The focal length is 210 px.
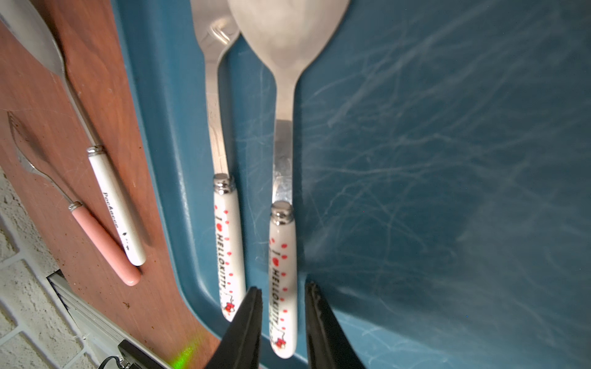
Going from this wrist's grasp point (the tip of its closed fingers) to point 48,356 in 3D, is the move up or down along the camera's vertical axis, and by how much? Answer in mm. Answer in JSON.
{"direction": "down", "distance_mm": 342}

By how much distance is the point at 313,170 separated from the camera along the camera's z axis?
7.2cm

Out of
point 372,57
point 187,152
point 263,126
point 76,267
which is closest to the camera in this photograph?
point 372,57

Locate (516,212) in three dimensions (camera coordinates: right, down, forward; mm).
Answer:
(61, 8, 55)

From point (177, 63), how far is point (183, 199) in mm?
62

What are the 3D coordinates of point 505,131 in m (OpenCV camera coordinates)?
(0.053, -0.011, 0.050)

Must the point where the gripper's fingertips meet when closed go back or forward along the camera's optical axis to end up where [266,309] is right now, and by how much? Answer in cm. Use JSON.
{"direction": "forward", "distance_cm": 1.8}

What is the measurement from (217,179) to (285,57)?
0.169ft

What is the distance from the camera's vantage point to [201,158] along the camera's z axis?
0.312ft

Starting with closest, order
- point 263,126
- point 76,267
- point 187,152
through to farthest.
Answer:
1. point 263,126
2. point 187,152
3. point 76,267

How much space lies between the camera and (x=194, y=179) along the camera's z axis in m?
0.10

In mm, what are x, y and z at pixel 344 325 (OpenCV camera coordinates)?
(27, 62, 95)

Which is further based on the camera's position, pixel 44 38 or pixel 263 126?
pixel 44 38

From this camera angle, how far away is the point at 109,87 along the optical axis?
10.9 cm

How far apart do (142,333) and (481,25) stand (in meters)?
0.39

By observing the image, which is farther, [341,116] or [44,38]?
[44,38]

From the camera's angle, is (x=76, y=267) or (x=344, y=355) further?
(x=76, y=267)

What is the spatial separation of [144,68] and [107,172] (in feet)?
0.30

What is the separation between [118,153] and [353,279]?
0.496 feet

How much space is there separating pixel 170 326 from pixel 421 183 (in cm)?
25.5

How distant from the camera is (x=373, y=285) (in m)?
0.08

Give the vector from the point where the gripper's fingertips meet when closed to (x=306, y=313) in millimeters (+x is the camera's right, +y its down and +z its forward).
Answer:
(8, 0, -11)

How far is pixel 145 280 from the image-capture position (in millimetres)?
193

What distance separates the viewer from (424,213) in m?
0.06

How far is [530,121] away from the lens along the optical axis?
0.156 ft

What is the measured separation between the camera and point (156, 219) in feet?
0.47

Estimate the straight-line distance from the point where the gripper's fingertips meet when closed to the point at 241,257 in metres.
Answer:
0.03
